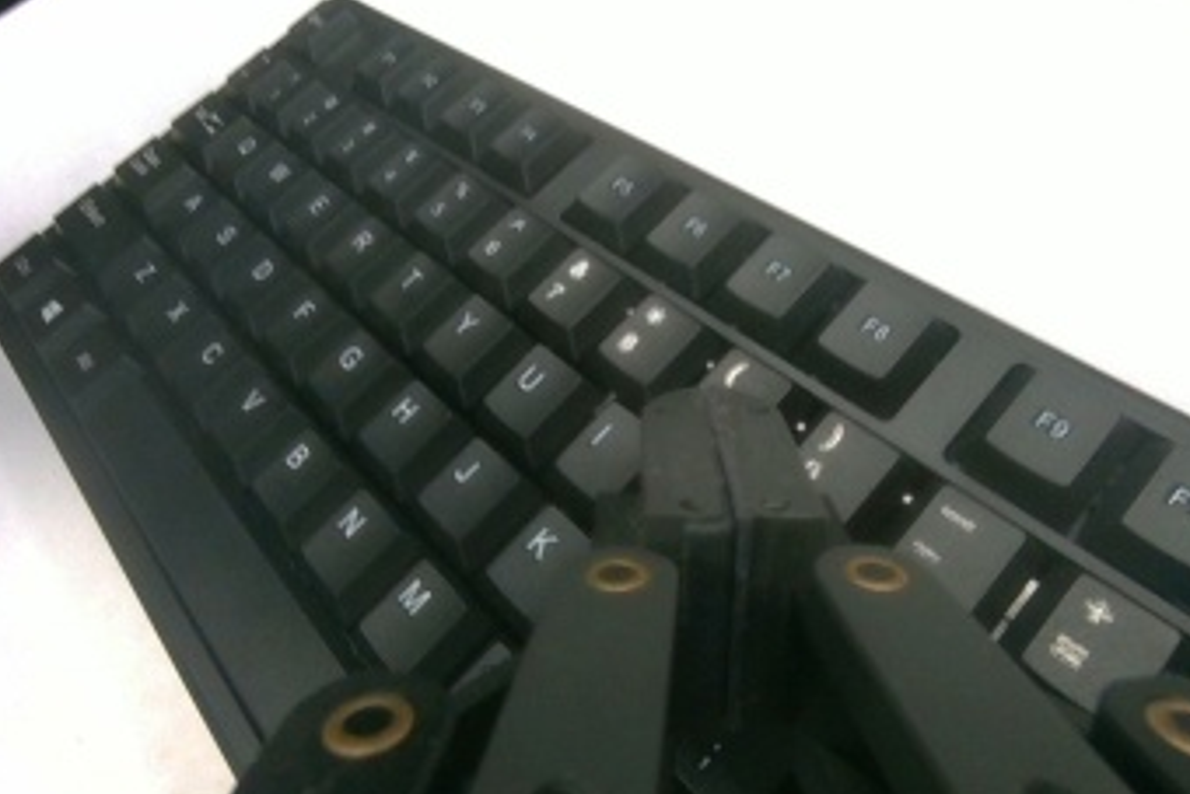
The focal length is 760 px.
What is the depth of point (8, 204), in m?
0.238
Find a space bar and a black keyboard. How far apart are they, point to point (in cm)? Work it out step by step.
Space bar: at (264, 641), depth ~ 11.9 cm
Black keyboard: at (351, 320), depth ~ 14.9 cm
Difference in the image plane ~ 5.4 cm
Depth difference = 14.9 - 11.9 = 3.0 cm
Straight-line distance = sqrt(difference in the image plane**2 + depth difference**2) = sqrt(5.4**2 + 3.0**2) = 6.2 cm
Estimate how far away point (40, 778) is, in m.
0.137
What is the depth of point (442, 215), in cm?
15.4
